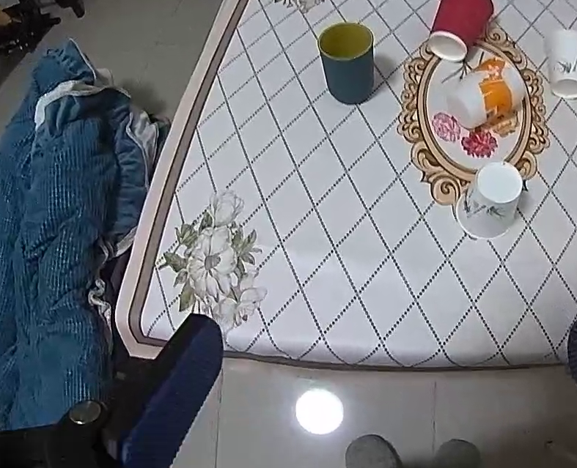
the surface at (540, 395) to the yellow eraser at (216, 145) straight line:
Not found.
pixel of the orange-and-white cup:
(487, 97)
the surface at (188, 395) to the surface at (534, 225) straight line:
52.1 cm.
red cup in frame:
Yep.
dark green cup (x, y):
(347, 62)
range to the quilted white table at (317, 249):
55.5 cm.
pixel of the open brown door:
Can't see any open brown door.
